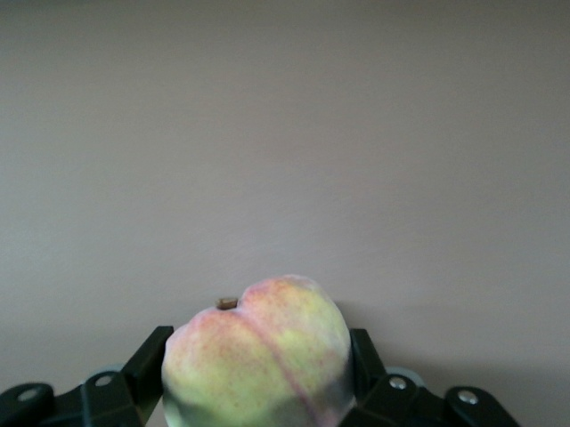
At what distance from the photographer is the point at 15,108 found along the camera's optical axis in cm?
30.1

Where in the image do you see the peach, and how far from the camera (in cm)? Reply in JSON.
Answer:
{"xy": [259, 351], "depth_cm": 10.5}

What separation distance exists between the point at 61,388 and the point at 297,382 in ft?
0.66

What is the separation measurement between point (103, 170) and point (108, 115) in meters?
0.05

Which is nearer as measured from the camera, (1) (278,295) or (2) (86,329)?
(1) (278,295)

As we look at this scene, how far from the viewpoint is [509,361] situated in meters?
0.18

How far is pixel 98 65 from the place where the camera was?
29.7 cm

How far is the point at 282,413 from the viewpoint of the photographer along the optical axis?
0.10m

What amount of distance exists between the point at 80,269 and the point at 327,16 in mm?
264

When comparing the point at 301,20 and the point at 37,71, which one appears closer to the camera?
the point at 301,20

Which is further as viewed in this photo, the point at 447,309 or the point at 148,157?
the point at 148,157

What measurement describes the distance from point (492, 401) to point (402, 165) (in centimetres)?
15.2

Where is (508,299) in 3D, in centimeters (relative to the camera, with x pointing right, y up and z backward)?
(12.2, -4.7, -18.9)

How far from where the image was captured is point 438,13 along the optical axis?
0.817ft

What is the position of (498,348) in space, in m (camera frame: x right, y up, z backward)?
(0.113, -0.072, -0.183)

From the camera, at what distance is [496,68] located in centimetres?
22.9

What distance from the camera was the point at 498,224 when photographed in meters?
0.20

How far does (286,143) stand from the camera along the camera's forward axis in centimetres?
24.1
